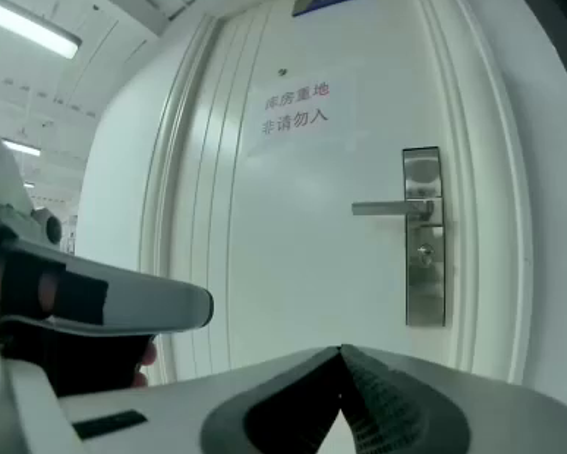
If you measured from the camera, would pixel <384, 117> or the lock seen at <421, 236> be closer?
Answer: lock seen at <421, 236>
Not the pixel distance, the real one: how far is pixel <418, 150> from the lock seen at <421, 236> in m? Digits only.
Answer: 0.168
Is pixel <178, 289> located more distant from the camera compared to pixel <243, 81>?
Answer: no
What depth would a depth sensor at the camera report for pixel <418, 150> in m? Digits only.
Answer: 0.352
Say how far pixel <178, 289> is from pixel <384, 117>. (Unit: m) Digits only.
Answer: 0.464
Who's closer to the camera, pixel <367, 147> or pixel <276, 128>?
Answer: pixel <367, 147>
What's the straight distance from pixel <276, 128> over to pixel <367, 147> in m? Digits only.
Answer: 0.247
